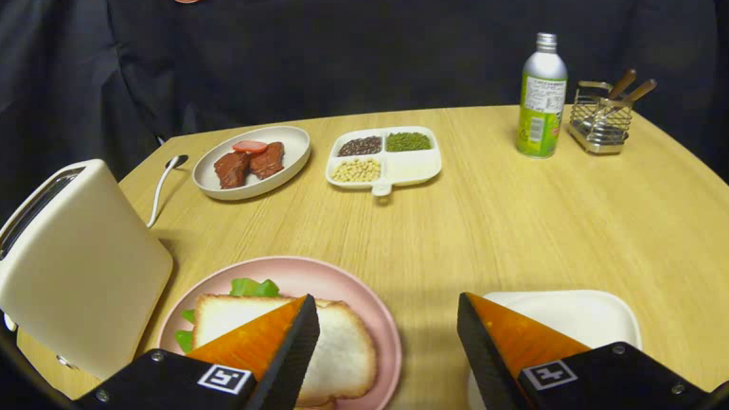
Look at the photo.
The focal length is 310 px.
Which has more distance from the camera: the white divided dish seen at column 384, row 157 or the green-labelled bottle seen at column 542, row 96? The white divided dish.
Which has more distance from the camera: the bench seen at column 512, row 228 or the pink plate seen at column 381, row 323? The bench.
Which has more distance from the camera: pixel column 426, row 226 or the white tray seen at column 588, row 313? Pixel column 426, row 226.
Which has more distance from the camera: pixel column 433, row 385 or pixel column 448, row 159? Pixel column 448, row 159.
Which has more distance from the camera: pixel column 382, row 342 or pixel column 500, row 244? Pixel column 500, row 244.
Which has more distance from the camera: pixel column 588, row 92 or pixel column 496, row 358? Pixel column 588, row 92.
